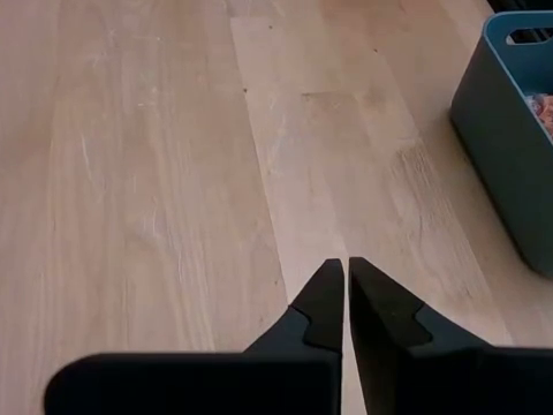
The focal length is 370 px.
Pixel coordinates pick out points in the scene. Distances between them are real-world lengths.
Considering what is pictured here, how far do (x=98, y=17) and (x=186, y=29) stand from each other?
7.4 cm

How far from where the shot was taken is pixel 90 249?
0.777 ft

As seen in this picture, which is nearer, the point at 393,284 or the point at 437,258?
the point at 393,284

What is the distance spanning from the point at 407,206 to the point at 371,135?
0.225 ft

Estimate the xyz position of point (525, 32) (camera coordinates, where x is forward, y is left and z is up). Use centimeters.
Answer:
(30.2, -21.5, 15.1)

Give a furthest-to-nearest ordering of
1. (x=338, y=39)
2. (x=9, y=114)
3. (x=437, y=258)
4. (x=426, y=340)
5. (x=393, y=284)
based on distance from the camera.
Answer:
(x=338, y=39) → (x=9, y=114) → (x=437, y=258) → (x=393, y=284) → (x=426, y=340)

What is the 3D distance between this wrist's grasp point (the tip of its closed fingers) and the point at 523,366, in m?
0.075

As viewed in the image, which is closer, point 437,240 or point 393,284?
point 393,284

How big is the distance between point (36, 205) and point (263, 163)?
14.9 centimetres

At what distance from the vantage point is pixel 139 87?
0.301 meters

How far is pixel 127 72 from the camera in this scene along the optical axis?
30.7 centimetres

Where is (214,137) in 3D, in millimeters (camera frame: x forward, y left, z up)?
(286, 46, 53)

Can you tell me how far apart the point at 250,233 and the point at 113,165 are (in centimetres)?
10.7

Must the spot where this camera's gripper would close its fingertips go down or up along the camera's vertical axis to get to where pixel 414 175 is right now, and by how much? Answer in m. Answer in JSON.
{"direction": "up", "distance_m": 0.044}

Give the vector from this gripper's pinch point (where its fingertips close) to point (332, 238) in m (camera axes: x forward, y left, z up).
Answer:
(0.148, -0.020, -0.002)

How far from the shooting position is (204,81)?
31.1cm

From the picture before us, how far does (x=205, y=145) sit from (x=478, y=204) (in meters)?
0.216

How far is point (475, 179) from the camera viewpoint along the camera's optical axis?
29.2cm

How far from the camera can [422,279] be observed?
0.813 feet

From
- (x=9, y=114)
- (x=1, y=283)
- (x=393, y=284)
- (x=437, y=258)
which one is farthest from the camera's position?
(x=9, y=114)

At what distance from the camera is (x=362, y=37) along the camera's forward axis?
1.180 ft

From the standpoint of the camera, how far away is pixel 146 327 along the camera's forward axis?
0.718 feet

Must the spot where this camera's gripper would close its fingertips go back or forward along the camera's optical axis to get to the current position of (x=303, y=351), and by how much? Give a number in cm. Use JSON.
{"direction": "back", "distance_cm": 5.1}

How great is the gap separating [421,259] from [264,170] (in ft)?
0.425

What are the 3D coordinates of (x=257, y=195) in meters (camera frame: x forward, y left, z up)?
(0.266, 0.013, 0.009)

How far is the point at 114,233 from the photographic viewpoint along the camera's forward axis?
0.797ft
